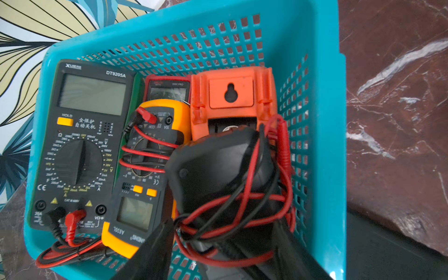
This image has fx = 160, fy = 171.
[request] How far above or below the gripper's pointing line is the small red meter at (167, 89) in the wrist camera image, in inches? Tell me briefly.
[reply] 1.9in up.
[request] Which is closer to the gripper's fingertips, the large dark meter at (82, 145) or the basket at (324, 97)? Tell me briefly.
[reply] My pick is the basket.
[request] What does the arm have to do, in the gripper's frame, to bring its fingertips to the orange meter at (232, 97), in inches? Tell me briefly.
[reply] 0.4in right, 2.2in up and 3.2in forward to get there.
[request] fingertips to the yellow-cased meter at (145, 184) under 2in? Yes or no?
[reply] no
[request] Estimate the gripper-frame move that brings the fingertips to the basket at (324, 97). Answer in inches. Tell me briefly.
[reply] It's 2.6in right, 2.5in up and 1.5in forward.
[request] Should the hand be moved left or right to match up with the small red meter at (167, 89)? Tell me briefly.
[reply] Left, as far as I can tell.
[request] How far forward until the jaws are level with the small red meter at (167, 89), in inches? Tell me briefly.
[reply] The small red meter at (167, 89): 6.0in.
